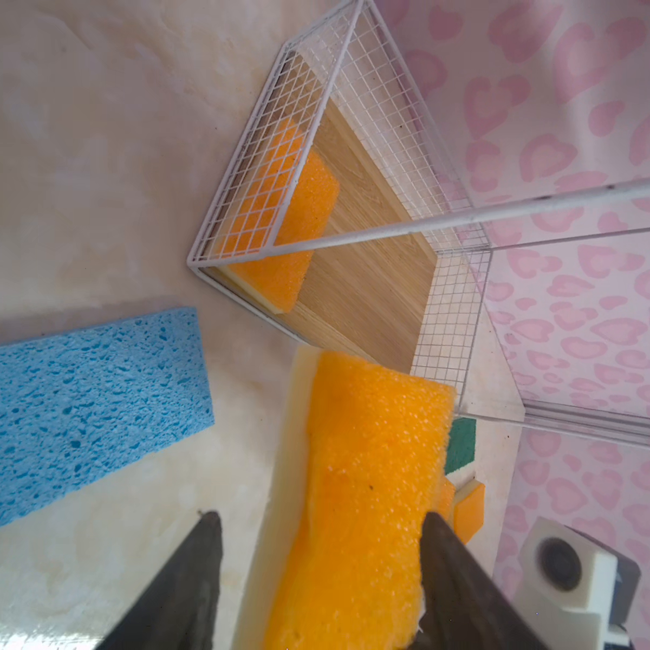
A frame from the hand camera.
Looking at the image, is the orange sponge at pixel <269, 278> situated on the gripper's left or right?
left
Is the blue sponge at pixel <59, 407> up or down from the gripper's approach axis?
down
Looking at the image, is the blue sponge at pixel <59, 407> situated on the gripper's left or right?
left
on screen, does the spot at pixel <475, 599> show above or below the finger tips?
below
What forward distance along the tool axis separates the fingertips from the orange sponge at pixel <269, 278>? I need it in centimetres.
18.4 cm
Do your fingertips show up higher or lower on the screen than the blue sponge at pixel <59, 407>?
lower
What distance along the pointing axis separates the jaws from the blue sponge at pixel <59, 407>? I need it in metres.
0.086 m
